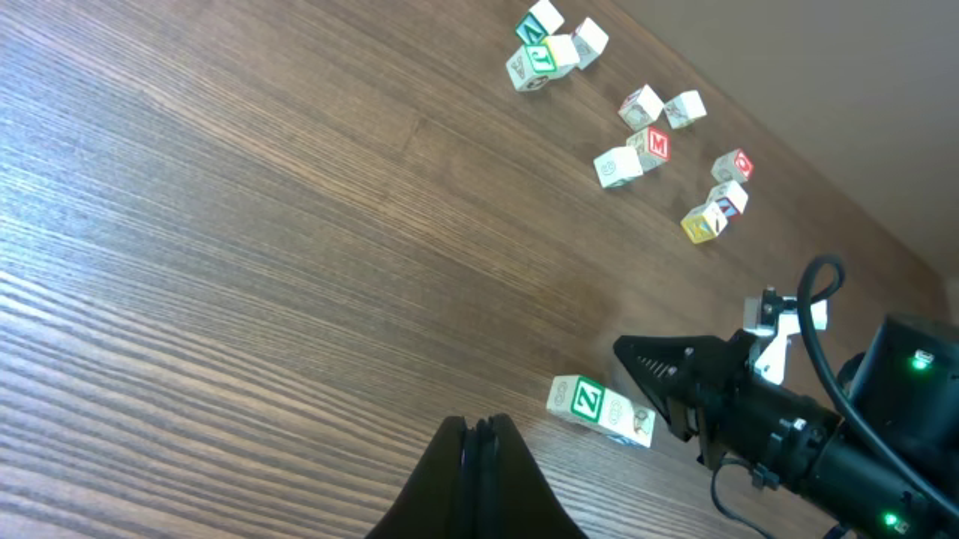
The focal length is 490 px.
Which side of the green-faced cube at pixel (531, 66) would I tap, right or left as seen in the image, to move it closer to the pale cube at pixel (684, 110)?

Left.

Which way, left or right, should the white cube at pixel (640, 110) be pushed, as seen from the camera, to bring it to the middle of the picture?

Left.

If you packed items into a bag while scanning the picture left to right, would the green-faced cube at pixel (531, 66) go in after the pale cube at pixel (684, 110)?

No.

